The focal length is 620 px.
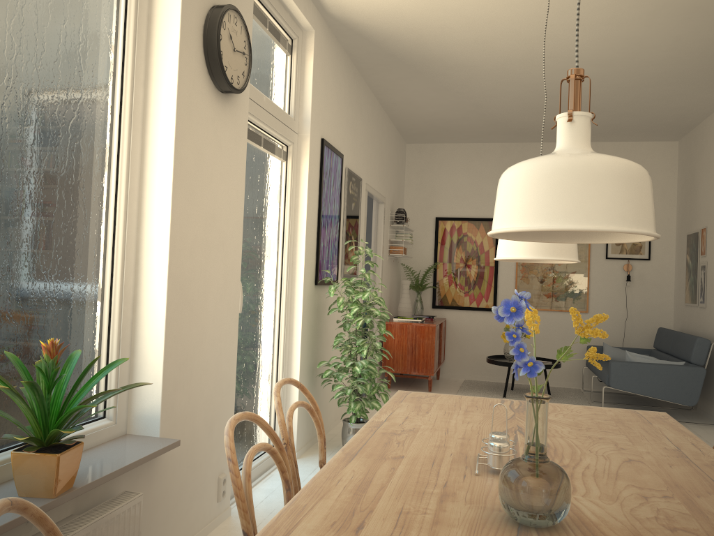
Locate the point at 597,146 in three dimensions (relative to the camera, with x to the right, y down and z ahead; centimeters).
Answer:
(284, -138, 731)

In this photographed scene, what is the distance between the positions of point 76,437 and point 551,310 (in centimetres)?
640

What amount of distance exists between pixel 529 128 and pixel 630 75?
1811 mm

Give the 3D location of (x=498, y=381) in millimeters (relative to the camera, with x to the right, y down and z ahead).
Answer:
(1704, 1422, 7462)

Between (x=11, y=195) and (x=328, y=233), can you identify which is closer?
(x=11, y=195)

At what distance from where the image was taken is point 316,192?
416 cm

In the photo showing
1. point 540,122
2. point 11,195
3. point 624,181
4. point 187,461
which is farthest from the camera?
point 540,122

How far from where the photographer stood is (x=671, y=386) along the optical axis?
5438 mm

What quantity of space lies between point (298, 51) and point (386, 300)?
3473 millimetres

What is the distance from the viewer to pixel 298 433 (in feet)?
13.0

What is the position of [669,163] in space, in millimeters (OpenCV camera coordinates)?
(3595, -1149, 7124)

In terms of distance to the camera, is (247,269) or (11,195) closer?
(11,195)

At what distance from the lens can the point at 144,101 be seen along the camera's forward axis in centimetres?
239

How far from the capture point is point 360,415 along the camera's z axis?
4017 millimetres

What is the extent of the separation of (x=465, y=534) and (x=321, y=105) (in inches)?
140

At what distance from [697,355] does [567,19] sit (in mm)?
3263

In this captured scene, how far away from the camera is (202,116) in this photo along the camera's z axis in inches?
101

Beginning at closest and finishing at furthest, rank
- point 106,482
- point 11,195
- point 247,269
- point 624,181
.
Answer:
point 624,181 → point 11,195 → point 106,482 → point 247,269

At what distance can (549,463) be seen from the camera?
102cm

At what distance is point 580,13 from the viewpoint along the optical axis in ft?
12.9

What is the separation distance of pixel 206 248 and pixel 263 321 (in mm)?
1066

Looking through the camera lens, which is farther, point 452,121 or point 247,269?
point 452,121

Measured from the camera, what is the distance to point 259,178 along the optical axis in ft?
11.4
